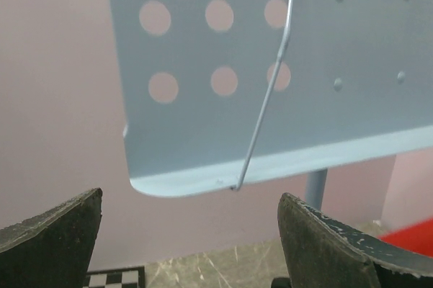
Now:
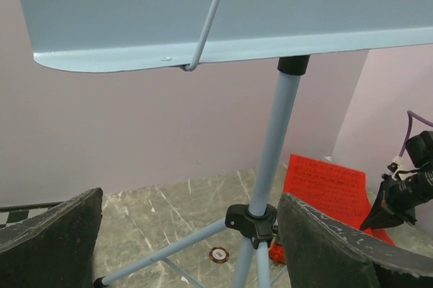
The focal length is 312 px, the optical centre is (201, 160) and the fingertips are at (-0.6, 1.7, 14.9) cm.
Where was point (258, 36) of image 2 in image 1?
[288, 150]
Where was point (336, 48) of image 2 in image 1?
[347, 159]
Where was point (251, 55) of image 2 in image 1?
[282, 171]
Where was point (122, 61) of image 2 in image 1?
[190, 184]
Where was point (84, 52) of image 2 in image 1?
[163, 175]
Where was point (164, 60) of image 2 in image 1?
[218, 182]
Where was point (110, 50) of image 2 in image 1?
[181, 173]
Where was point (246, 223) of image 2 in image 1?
out of view
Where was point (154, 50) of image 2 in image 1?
[212, 171]
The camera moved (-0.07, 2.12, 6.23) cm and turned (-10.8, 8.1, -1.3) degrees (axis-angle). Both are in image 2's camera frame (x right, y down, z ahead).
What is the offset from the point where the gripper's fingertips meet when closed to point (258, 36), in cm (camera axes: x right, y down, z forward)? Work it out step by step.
Match in image 1: (288, 150)
Lens distortion: small
With the camera's turn undone = (288, 150) rotated by (10.8, -8.1, 1.3) degrees = (244, 93)
Shift in y = 93 - 36 = 57 px
Pixels from centre = 93 - 160 = -67 px
Depth = (focal length * move down - pixels from centre * move ahead) / shift = (312 * 2.12 - (-67) * 6.23) / 57 = (661.44 - (-417.41)) / 57 = 1078.85 / 57 = 18.9 cm
Right of the camera = (x - centre x) * depth / focal length = (258 - 201) * 18.9 / 312 = 3.5 cm
Down from the camera = (y - centre y) * depth / focal length = (36 - 160) * 18.9 / 312 = -7.5 cm
Offset = (right, down, depth) - fingertips = (3.5, -7.5, 18.9) - (-0.6, 1.7, 14.9) = (4.1, -9.2, 4.0) cm
Between the fingers? no
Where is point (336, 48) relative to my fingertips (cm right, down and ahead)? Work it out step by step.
Match in image 1: (347, 159)
Lens distortion: small
With the camera's turn undone = (347, 159) rotated by (10.8, -8.1, 1.3) degrees = (299, 104)
Shift in y = 104 - 48 = 56 px
Pixels from centre = 104 - 160 = -56 px
Depth = (focal length * move down - pixels from centre * move ahead) / shift = (312 * 2.12 - (-56) * 6.23) / 56 = (661.44 - (-348.88)) / 56 = 1010.32 / 56 = 18.0 cm
Right of the camera = (x - centre x) * depth / focal length = (336 - 201) * 18.0 / 312 = 7.8 cm
Down from the camera = (y - centre y) * depth / focal length = (48 - 160) * 18.0 / 312 = -6.5 cm
Offset = (right, down, depth) - fingertips = (7.8, -6.5, 18.0) - (-0.6, 1.7, 14.9) = (8.4, -8.2, 3.1) cm
Between the fingers? no
